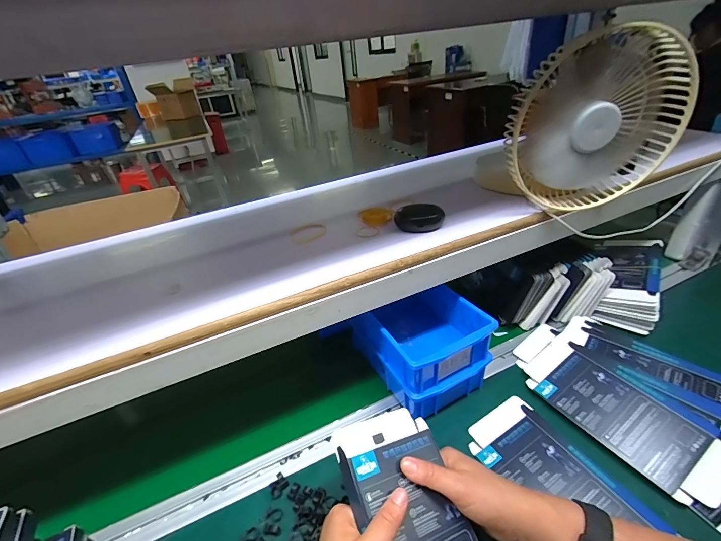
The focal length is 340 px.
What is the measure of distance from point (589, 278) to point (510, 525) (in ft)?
1.355

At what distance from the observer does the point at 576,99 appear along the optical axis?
15.64 inches

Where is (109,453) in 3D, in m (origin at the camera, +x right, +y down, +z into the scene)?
(-0.484, 0.353, 0.660)

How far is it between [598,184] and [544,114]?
12.3cm

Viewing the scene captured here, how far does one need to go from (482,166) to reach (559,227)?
0.162m

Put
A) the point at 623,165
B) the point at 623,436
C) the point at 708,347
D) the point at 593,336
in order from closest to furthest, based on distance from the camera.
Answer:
the point at 623,436 → the point at 623,165 → the point at 593,336 → the point at 708,347

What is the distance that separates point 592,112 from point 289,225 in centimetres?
52.7

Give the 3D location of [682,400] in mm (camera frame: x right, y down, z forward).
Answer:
(409, 165, 434)

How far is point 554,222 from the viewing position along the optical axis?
1.522 ft

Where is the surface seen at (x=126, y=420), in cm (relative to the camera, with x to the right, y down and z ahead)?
(-46.9, 30.1, 68.5)

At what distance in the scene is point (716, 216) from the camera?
2.075 feet

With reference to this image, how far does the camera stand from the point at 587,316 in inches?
23.18

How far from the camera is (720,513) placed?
35.4cm

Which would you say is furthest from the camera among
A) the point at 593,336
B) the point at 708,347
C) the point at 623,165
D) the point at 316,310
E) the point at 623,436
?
the point at 708,347

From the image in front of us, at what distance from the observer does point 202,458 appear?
665mm

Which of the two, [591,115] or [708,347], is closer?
[591,115]

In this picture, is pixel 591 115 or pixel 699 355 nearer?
pixel 591 115

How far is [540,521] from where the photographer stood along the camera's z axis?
0.303 metres

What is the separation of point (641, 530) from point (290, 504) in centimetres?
34.2

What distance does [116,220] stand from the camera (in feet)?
5.613

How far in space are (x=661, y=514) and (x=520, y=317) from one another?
11.38 inches

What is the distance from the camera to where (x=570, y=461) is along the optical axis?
1.337 feet
